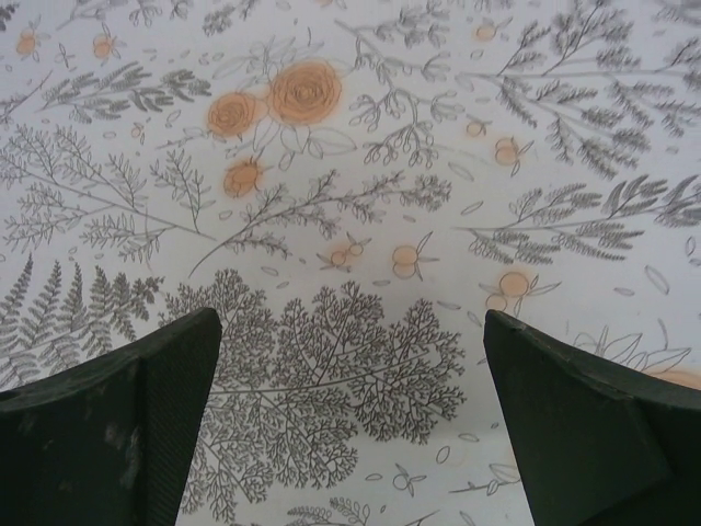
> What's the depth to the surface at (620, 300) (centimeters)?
17.3 centimeters
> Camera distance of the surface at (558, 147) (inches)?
7.6 inches
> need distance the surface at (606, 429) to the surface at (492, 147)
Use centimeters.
14.9 centimeters
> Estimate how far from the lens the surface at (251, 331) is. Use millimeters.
198 millimeters
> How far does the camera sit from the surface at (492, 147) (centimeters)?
20.0 centimeters
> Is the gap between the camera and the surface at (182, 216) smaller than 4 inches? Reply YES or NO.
NO
